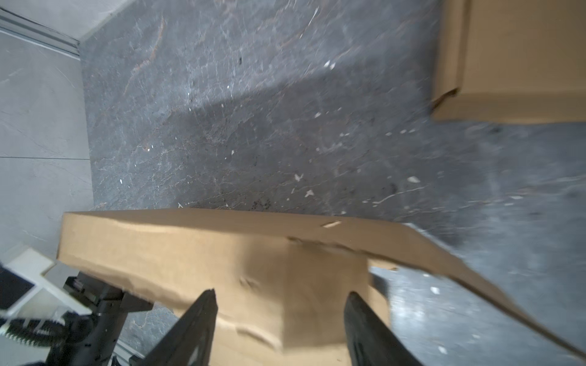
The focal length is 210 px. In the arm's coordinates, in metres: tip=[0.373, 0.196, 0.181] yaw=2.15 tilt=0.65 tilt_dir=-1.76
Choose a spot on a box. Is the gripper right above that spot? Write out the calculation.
Box: pixel (511, 69)
Spot straight below the gripper: (280, 296)
Offset right in the picture: about 0.114 m
Offset up in the picture: about 0.118 m
Picture right, in the arm's axes = (cos(yaw), sin(yaw)) = (cos(2.15), sin(2.15)) = (-0.547, 0.837)
Picture up, in the arm's axes = (-sin(yaw), cos(yaw)) = (-0.837, -0.547)
Move = offset right * picture right + offset up * picture up = 0.114 * (-0.547, 0.837) + 0.118 * (-0.837, -0.547) = (-0.161, 0.031) m
Goal = tip + move = (0.373, 0.196) + (-0.161, 0.031) = (0.212, 0.227) m
Length of the move = sqrt((-0.161)^2 + 0.031^2) = 0.164 m
Lined up (within 0.02 m)? 0.164 >= 0.02, so no
